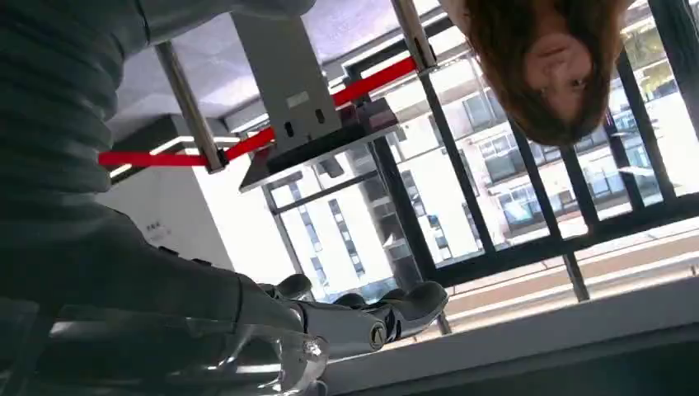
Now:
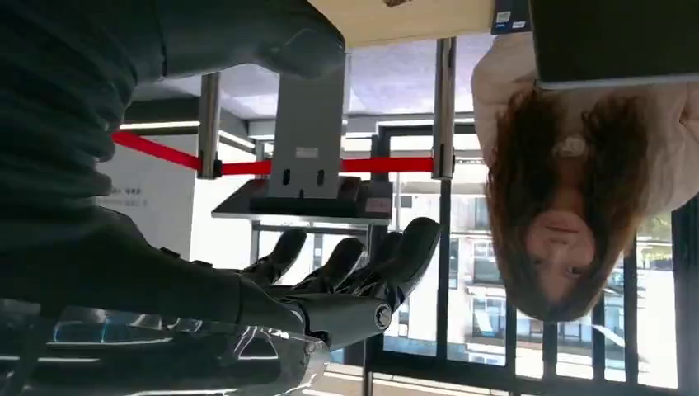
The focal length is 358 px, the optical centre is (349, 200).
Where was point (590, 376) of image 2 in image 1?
[630, 209]
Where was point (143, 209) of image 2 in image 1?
[169, 238]
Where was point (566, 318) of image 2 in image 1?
[588, 131]
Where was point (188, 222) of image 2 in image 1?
[214, 231]
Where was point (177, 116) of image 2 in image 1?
[158, 140]
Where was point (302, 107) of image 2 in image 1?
[274, 60]
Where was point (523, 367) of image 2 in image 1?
[567, 232]
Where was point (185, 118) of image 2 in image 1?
[170, 137]
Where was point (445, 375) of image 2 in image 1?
[499, 266]
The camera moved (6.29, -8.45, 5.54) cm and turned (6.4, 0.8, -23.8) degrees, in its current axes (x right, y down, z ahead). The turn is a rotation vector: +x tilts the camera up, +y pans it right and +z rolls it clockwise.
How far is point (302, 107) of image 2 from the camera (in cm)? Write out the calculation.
In image 1: (274, 60)
Lens distortion: small
With the camera's turn undone = (274, 60) rotated by (-6.4, -0.8, 23.8) degrees = (325, 85)
Parallax in x = 325 − 302 = 23 px
Pixels from centre = 325 − 349 = -24 px
Depth = (focal length × move right − pixels from centre × move ahead) / parallax = (358 × 6.29 − (-24) × 5.54) / 23 = (2251.82 − (-132.96)) / 23 = 2384.78 / 23 = 103.7 cm
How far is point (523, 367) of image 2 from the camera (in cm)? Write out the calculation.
In image 1: (567, 232)
Lens distortion: small
With the camera's turn undone = (567, 232) rotated by (-6.4, -0.8, 23.8) degrees = (526, 358)
Parallax in y = 358 − 367 = -9 px, too small to triangulate
Estimated depth ≈ 266.0 cm
